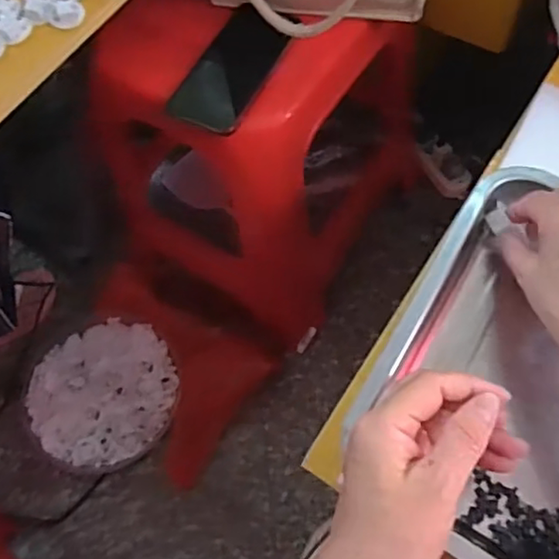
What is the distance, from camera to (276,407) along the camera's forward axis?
1.015 meters

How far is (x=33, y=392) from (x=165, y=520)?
315mm

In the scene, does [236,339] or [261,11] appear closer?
[261,11]

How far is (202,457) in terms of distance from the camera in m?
0.961

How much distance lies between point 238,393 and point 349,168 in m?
0.467

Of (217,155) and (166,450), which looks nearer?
(217,155)

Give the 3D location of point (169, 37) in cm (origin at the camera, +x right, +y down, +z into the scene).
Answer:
(-12.5, -27.5, 67.2)

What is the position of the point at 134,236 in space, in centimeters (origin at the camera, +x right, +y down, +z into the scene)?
(-22.9, -6.9, 97.3)

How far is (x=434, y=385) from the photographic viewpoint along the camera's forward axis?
34.6 centimetres

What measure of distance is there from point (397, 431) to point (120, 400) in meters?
0.751

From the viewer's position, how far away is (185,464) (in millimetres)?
951

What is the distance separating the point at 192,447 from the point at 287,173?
0.476 m

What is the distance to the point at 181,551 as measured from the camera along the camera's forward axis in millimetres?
936

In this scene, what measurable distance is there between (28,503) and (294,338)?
0.484 metres

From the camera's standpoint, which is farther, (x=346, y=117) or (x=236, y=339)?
(x=346, y=117)

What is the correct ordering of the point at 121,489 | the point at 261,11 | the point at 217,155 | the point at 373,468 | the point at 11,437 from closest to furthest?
the point at 373,468, the point at 261,11, the point at 217,155, the point at 121,489, the point at 11,437

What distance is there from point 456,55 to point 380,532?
89.7 centimetres

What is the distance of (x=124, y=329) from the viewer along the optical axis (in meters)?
1.076

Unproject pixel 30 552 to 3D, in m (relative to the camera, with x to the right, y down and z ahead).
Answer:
(-0.378, 0.410, 0.987)

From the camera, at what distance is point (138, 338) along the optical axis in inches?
41.74

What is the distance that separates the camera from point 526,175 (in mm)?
450

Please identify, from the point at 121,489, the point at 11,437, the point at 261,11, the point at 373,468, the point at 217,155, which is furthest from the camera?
the point at 11,437

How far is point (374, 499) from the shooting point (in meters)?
0.327
